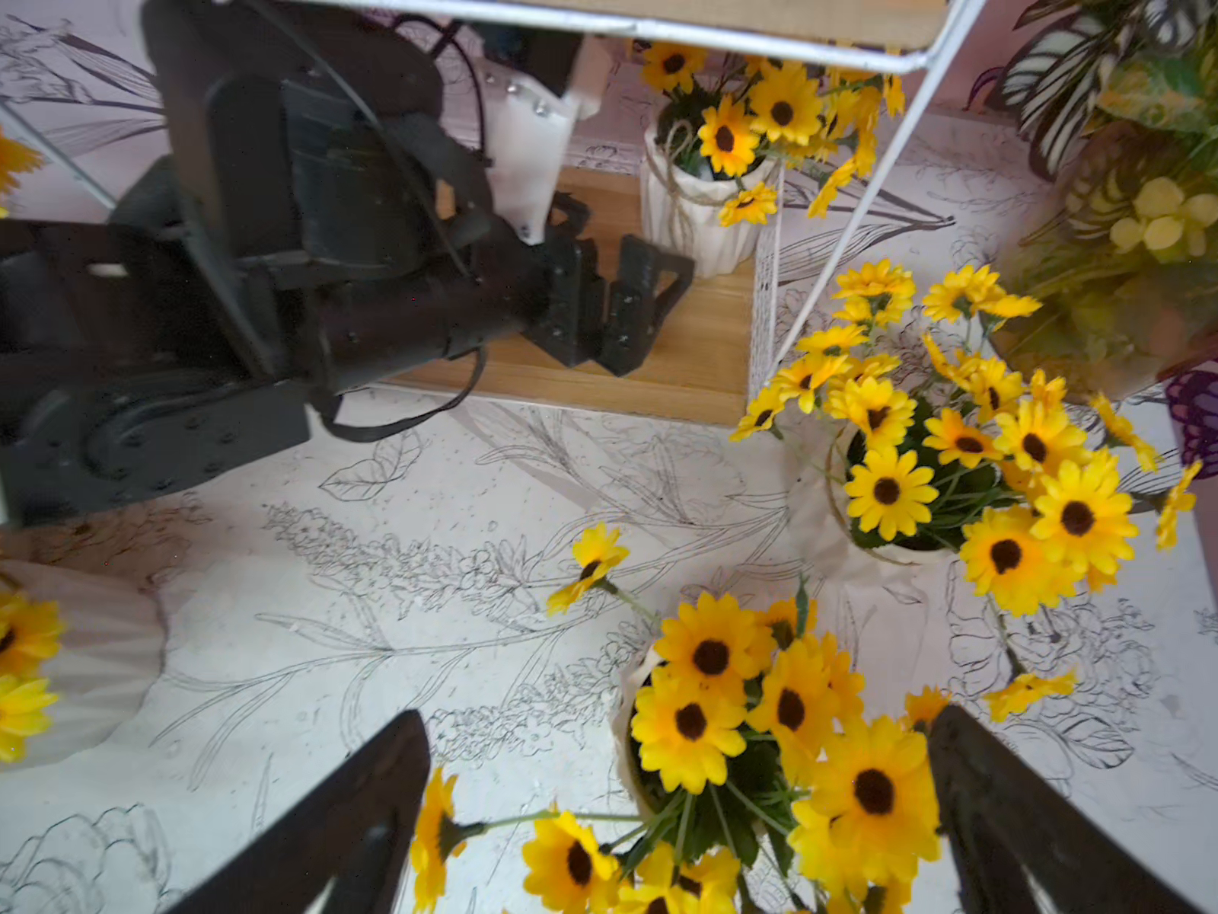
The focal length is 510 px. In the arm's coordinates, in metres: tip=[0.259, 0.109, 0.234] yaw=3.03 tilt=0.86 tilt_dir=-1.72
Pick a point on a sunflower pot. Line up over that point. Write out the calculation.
Sunflower pot: pixel (720, 728)
Spot straight below the gripper: (669, 712)
Gap right in the picture ≈ 0.018 m
Gap up in the picture ≈ -0.005 m
Picture right, in the arm's axes = (cos(yaw), sin(yaw)) = (cos(3.03), sin(3.03)) = (-0.994, 0.111)
Picture up, in the arm's axes = (-sin(yaw), cos(yaw)) = (-0.111, -0.994)
Move = gap right × picture right + gap up × picture up = 0.018 × (-0.994, 0.111) + (-0.005) × (-0.111, -0.994) = (-0.017, 0.007) m
Target = tip + move = (0.259, 0.109) + (-0.017, 0.007) = (0.242, 0.116) m
Distance to move = √((-0.017)² + 0.007²) = 0.018 m
Lined up already (within 0.02 m)? 0.018 < 0.02, so yes
